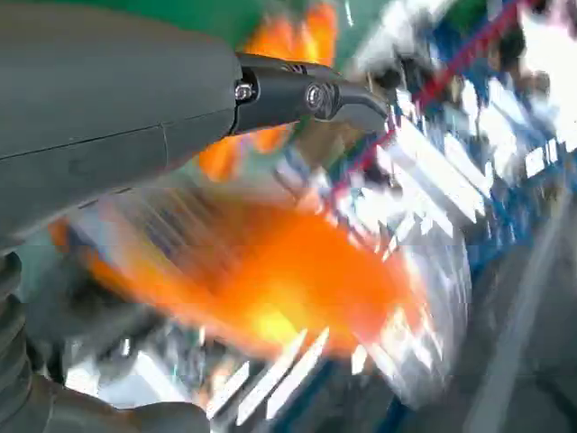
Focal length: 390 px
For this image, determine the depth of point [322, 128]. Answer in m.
1.068 metres
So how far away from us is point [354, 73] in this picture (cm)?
102.3 centimetres
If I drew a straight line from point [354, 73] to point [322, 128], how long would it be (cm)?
16.5 centimetres
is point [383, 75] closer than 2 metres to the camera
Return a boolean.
true
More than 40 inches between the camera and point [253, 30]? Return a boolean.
false
